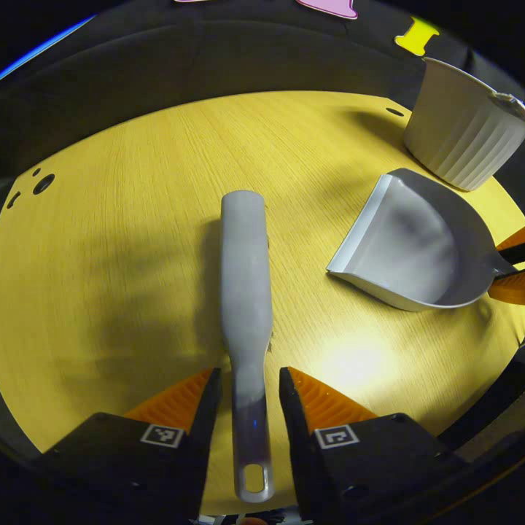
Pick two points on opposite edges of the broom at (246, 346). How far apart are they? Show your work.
Physical size ≈ 2.6 cm
Edges: (226, 346), (269, 346)
Size in pixels = 269 − 226 = 43 px
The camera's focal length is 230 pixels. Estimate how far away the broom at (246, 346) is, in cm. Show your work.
Distance from the camera = focal length × physical size ÷ size in pixels = 230 × 2.6 ÷ 43 = 13.9 cm
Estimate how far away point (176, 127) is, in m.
0.300
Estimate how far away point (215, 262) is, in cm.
20.0
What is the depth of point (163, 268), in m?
0.197
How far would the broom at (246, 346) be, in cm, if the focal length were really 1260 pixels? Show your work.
Distance from the camera = focal length × physical size ÷ size in pixels = 1260 × 2.6 ÷ 43 = 76.2 cm
